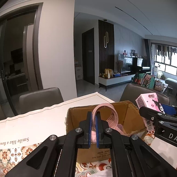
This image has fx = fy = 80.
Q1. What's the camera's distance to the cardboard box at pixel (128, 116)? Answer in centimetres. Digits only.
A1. 29.5

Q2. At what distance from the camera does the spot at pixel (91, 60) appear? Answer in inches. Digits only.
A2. 115.1

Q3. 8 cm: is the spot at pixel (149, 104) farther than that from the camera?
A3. Yes

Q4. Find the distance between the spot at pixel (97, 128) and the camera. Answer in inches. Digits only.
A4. 3.1

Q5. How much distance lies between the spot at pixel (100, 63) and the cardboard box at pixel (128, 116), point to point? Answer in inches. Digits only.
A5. 95.4

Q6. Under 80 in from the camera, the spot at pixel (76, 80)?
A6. No

